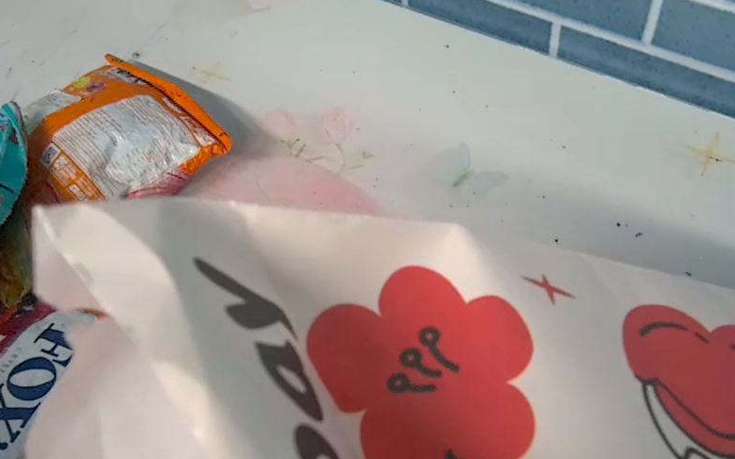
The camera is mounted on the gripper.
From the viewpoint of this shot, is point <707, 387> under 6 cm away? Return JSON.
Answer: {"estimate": false}
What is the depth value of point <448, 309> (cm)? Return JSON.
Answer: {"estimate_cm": 12.7}
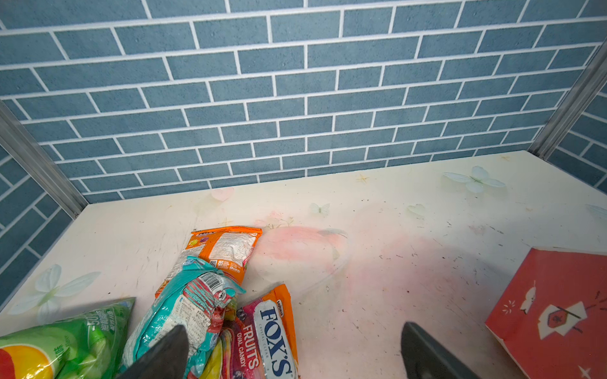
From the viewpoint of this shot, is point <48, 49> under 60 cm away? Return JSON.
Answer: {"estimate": true}
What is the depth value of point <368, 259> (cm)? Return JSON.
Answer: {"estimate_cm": 35.9}
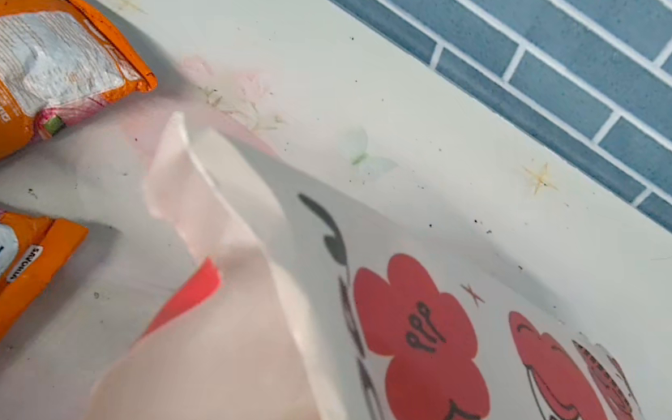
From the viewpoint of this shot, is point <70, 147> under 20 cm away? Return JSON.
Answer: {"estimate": false}
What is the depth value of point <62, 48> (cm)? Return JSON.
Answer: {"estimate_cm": 36.7}
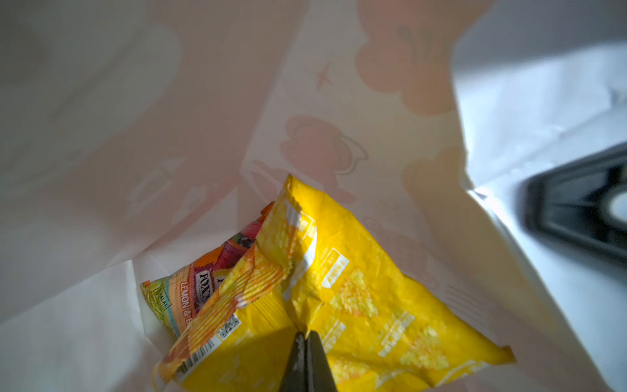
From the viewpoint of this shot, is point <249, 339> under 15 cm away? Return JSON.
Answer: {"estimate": true}
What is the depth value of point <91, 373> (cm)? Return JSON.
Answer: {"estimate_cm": 18.4}
